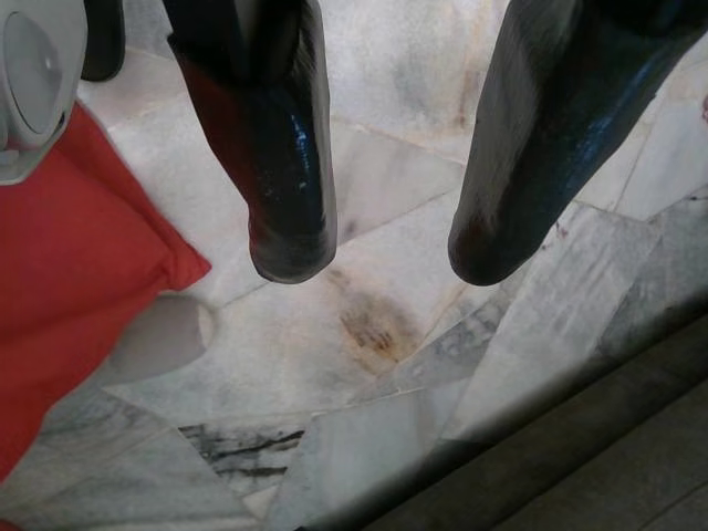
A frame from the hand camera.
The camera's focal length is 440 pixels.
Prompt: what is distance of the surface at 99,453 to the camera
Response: around 642 millimetres

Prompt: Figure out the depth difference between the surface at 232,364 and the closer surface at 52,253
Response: around 283 millimetres

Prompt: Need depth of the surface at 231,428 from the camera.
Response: around 703 millimetres

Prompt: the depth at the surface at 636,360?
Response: around 869 millimetres

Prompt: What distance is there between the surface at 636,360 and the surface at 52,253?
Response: around 984 millimetres

